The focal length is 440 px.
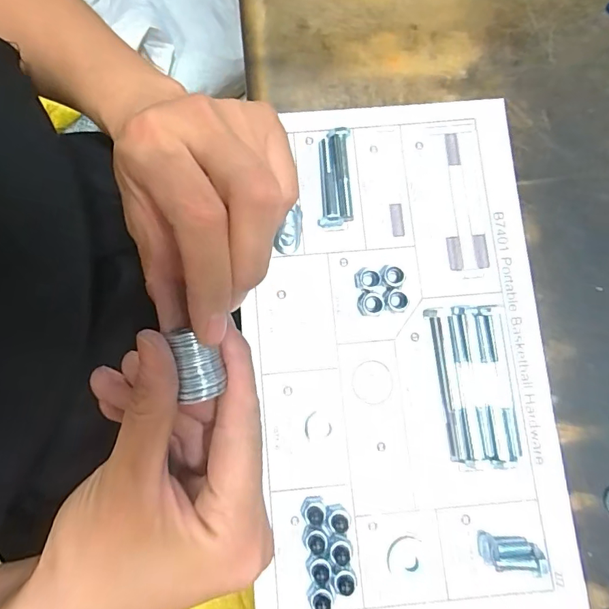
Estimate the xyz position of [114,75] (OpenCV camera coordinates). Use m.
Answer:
(-0.103, -0.124, 0.221)

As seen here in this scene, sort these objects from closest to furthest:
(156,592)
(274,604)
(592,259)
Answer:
(156,592) < (274,604) < (592,259)

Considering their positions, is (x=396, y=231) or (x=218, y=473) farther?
(x=396, y=231)

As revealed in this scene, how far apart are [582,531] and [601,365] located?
118 mm

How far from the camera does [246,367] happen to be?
17.2 cm

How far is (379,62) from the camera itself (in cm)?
36.6

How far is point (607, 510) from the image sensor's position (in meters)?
0.350

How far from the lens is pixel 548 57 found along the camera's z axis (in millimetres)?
374

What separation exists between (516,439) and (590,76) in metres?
0.309

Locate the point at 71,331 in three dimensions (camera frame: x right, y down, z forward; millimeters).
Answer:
(-129, 14, 241)

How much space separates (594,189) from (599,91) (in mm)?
90

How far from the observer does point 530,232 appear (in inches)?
14.27

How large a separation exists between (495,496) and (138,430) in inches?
11.08

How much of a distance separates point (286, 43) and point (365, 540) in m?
0.394

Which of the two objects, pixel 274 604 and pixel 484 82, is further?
pixel 484 82

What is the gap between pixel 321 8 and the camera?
363 millimetres

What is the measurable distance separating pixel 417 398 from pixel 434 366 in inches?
1.08

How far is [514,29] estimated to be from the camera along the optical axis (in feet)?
1.226

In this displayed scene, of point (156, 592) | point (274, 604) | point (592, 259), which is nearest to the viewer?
point (156, 592)

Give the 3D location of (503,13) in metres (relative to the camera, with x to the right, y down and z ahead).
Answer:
(0.175, -0.257, 0.373)

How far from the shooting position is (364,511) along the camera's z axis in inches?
13.26

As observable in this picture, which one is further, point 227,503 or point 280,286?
point 280,286

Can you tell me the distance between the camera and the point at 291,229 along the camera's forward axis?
13.48 inches
